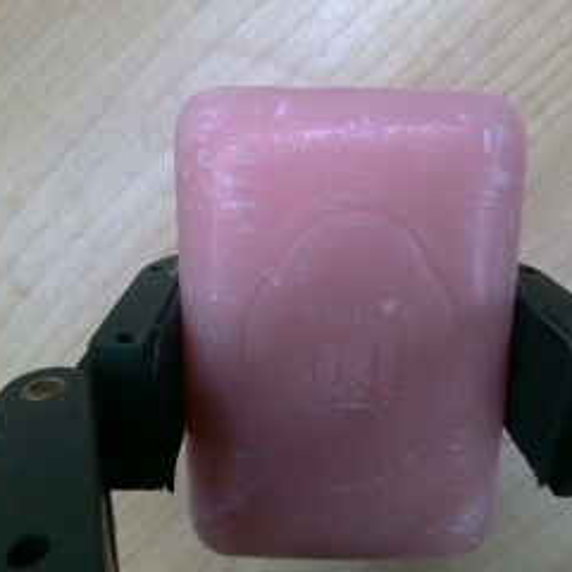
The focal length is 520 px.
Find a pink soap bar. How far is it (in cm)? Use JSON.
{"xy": [351, 184], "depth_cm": 7.0}
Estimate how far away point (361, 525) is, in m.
0.079
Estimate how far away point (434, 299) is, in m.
0.072
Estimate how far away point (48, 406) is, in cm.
6.5
